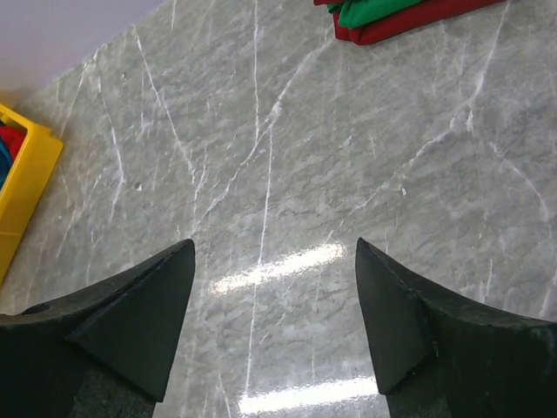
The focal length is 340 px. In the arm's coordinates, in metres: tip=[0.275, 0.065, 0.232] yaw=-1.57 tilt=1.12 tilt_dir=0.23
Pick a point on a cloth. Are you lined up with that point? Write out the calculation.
Cloth: at (426, 12)
Going straight down, the gripper lands at: (375, 264)
Error right in the picture ≈ 0.069 m
Error up in the picture ≈ 0.256 m
Picture right, in the arm's axes = (cos(yaw), sin(yaw)) = (cos(-1.57), sin(-1.57)) = (0.001, -1.000)
Picture up, in the arm's axes = (-sin(yaw), cos(yaw)) = (1.000, 0.001)
Move = error right × picture right + error up × picture up = 0.069 × (0.001, -1.000) + 0.256 × (1.000, 0.001) = (0.256, -0.069) m
Goal = tip + move = (0.275, 0.065) + (0.256, -0.069) = (0.531, -0.004) m
Distance to move = √(0.256² + (-0.069)²) = 0.265 m
Lined up (within 0.02 m)? 0.265 ≥ 0.02, so no
